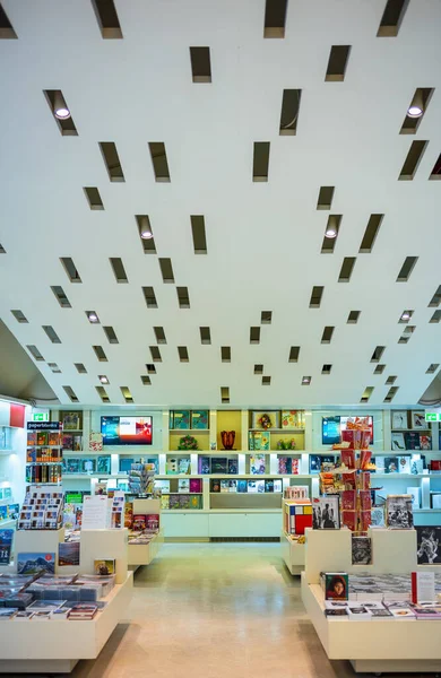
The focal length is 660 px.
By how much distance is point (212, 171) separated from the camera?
21.8ft

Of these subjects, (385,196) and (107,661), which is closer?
(107,661)

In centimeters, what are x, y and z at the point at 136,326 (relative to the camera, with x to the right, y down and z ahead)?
(-116, -18, 914)

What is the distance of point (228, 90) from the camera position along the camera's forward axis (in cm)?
581

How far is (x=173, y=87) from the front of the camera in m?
5.78

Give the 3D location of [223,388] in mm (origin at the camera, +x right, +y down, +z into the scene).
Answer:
(48, 827, 11133)

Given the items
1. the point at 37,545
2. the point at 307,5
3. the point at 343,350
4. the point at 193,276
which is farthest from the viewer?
the point at 343,350

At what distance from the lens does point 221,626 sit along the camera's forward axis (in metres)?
6.79

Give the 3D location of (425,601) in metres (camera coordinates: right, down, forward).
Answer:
(1.63, 2.08, 5.25)

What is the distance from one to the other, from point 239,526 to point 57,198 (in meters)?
7.44

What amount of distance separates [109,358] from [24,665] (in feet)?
17.3

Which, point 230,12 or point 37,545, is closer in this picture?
point 230,12

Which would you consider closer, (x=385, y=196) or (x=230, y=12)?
(x=230, y=12)

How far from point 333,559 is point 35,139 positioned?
4812mm

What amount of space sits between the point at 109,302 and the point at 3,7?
4.16 meters

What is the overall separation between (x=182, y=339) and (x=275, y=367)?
1647 mm

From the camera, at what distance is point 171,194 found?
22.8 ft

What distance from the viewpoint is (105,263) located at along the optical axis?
793cm

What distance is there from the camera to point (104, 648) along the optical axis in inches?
240

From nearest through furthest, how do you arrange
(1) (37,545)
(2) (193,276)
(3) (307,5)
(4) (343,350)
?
(3) (307,5)
(1) (37,545)
(2) (193,276)
(4) (343,350)

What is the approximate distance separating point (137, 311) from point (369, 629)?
16.8ft

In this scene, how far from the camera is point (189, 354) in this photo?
32.2ft

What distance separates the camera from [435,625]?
16.2ft
